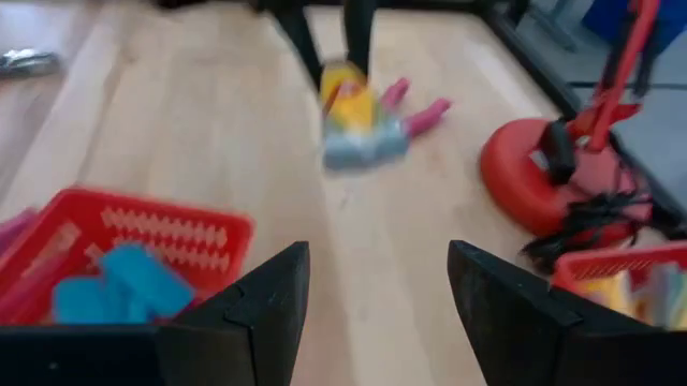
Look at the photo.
Q: Judging from the image, how far is the point at 579,288 from the point at 418,308? Report lengths in cm. Use a full sentence.
A: A string stretched from the point at 579,288 to the point at 418,308 would measure 10.0 centimeters.
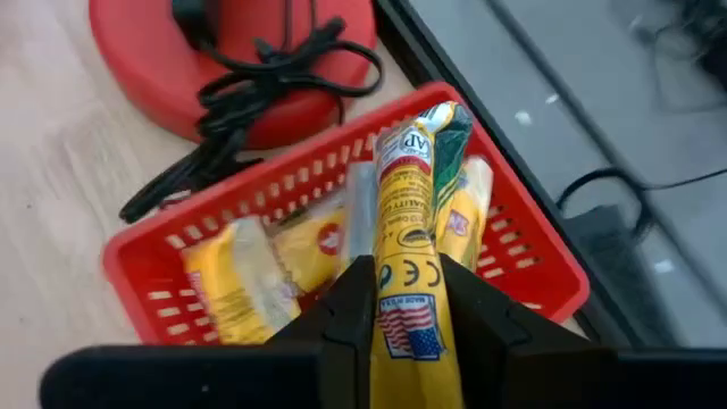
Q: Judging from the image, how far is the point at 587,31 from the point at 627,50? Report lengths in cm. Use a full sentence.
A: A string stretched from the point at 587,31 to the point at 627,50 would measure 20.3 centimeters.
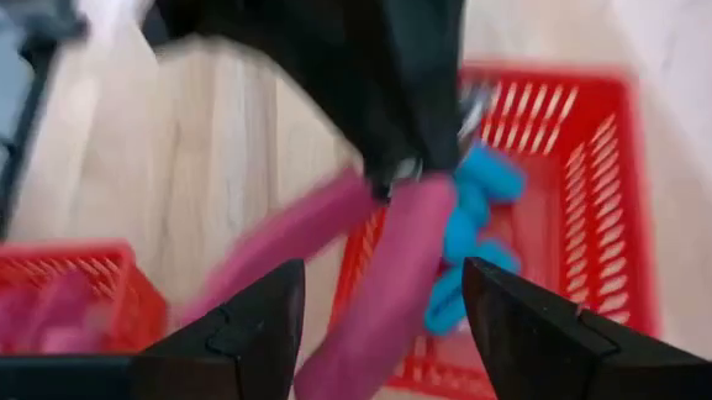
Q: Judging from the image, how far is the point at 454,337 from the point at 164,283? Report lengths in cm. Use a full sentence.
A: A string stretched from the point at 454,337 to the point at 164,283 would measure 15.9 centimeters.
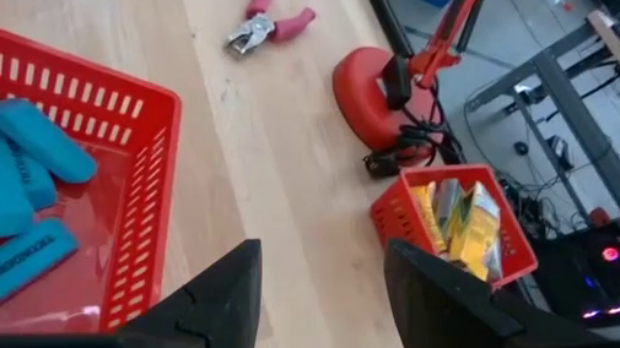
Q: Judging from the image, how far is the point at 359,267 from the point at 199,129? Report lengths in cm. Use a full sentence.
A: A string stretched from the point at 359,267 to the point at 199,129 would measure 17.1 centimeters.
